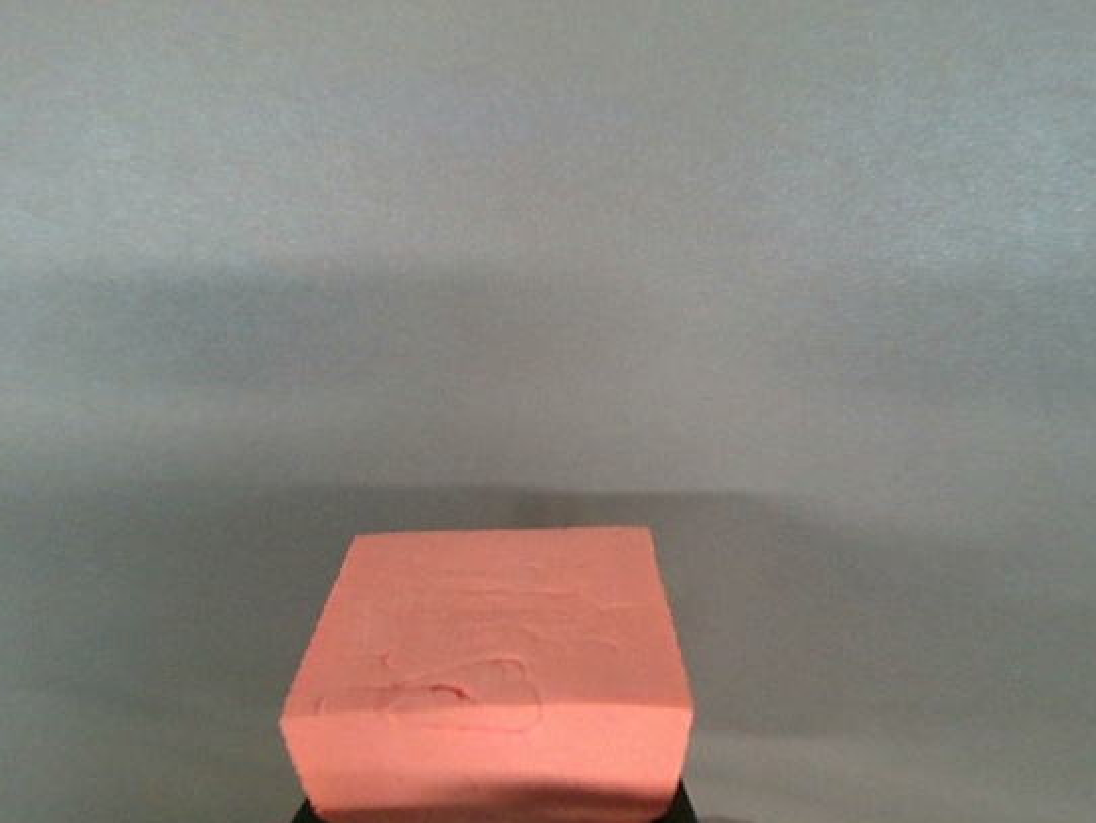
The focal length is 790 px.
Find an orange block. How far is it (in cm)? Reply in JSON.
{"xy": [485, 720], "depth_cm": 12.0}
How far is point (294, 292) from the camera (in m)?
0.221
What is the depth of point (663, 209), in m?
0.203
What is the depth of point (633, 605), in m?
0.141
